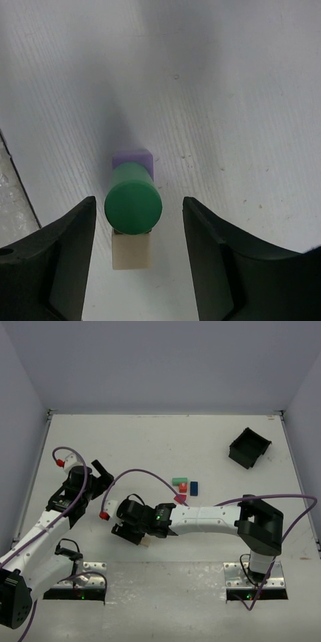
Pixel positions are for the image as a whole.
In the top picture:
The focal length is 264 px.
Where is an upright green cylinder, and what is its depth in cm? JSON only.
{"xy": [133, 206], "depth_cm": 12.8}
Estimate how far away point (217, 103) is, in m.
0.215
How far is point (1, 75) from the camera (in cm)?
19.8
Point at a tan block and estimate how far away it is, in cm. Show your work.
Pixel: (132, 253)
Endpoints: (112, 251), (150, 251)
Span in pixels = 150 - 112 = 38 px
Real span ≈ 3.0 cm
Depth = focal length * real span / span in pixels = 264 * 3.0 / 38 = 20.8 cm
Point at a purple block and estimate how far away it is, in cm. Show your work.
Pixel: (137, 159)
Endpoints: (113, 155), (153, 165)
Span in pixels = sqrt((153 - 113)^2 + (165 - 155)^2) = 41 px
Real span ≈ 3.1 cm
Depth = focal length * real span / span in pixels = 264 * 3.1 / 41 = 20.0 cm
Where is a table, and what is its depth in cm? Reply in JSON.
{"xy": [245, 100], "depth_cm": 21.7}
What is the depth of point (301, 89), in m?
0.219
